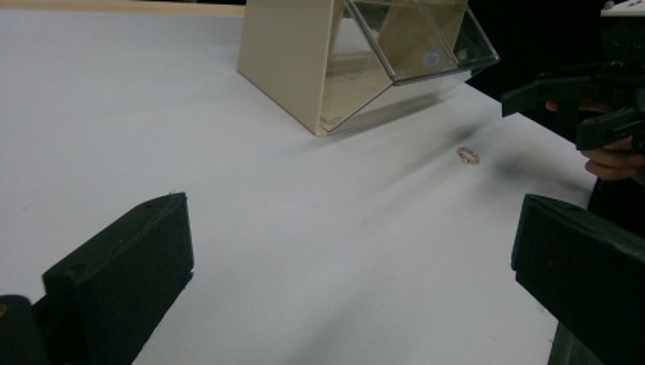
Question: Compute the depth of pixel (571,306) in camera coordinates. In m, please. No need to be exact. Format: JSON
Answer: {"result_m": 0.07}

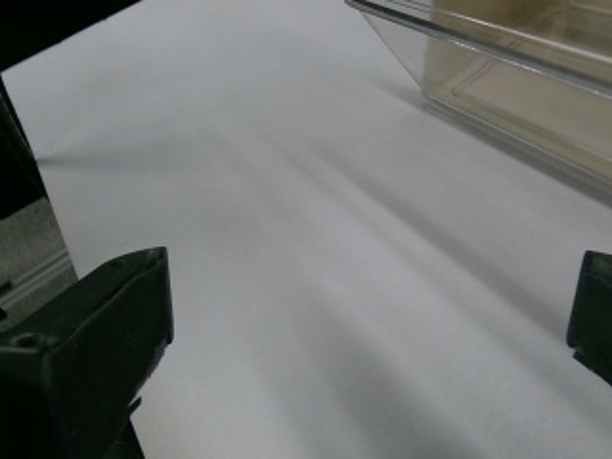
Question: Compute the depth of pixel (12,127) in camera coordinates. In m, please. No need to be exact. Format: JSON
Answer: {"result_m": 0.31}

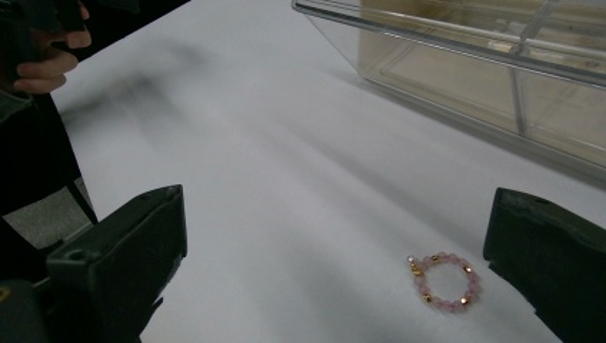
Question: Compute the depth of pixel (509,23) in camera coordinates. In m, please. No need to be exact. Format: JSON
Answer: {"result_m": 0.24}

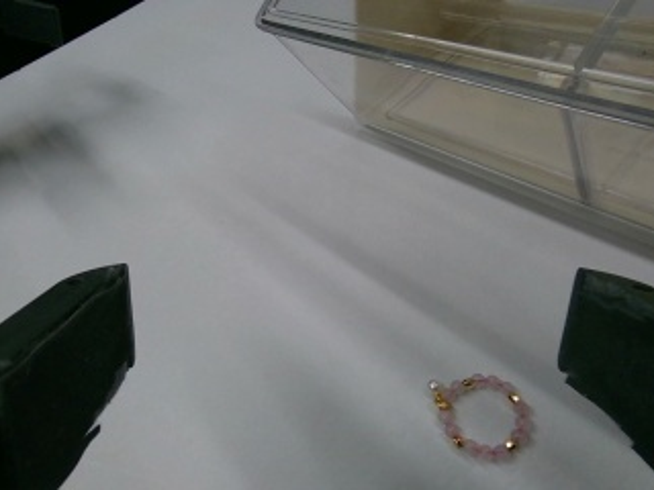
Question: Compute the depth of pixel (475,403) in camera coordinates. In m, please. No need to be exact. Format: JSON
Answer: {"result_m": 0.15}

